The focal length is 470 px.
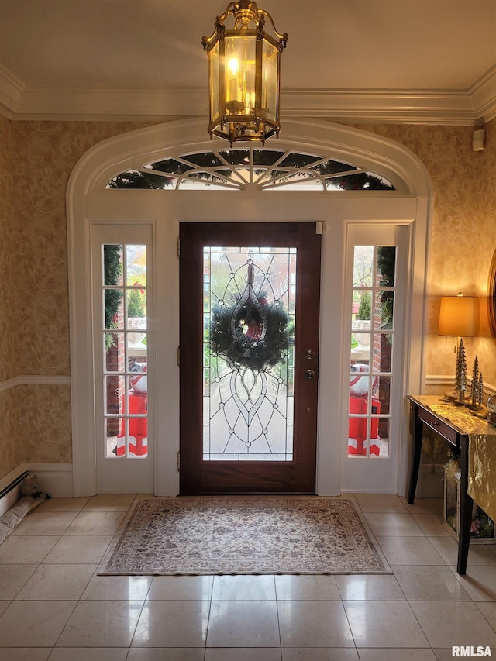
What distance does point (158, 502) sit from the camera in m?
3.53

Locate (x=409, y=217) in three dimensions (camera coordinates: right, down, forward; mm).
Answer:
(1197, -838, 3504)

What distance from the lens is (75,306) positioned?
352cm

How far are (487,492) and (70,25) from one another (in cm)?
342

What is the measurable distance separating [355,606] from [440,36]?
122 inches

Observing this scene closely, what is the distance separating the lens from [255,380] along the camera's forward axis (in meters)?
3.63

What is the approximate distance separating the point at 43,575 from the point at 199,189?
2.70 m

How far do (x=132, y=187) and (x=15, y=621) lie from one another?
279 centimetres

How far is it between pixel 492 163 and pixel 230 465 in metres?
2.91

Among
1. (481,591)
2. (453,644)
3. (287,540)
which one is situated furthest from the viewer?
(287,540)

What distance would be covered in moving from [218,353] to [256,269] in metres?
0.71

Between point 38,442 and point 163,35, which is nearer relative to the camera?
point 163,35

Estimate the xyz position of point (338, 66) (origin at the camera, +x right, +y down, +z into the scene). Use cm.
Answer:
(57, -167, 299)

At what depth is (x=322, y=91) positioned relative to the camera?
10.9 ft

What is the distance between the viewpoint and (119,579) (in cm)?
261

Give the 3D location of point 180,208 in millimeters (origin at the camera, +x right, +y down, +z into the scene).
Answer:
(-495, -905, 3496)

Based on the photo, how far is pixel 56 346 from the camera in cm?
357

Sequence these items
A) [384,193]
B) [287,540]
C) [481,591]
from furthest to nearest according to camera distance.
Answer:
[384,193], [287,540], [481,591]

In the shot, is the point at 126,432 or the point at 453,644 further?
the point at 126,432

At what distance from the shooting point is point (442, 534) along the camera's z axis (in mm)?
3107

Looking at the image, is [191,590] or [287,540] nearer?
[191,590]

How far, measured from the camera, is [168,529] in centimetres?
313

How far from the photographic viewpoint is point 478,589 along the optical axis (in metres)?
2.55
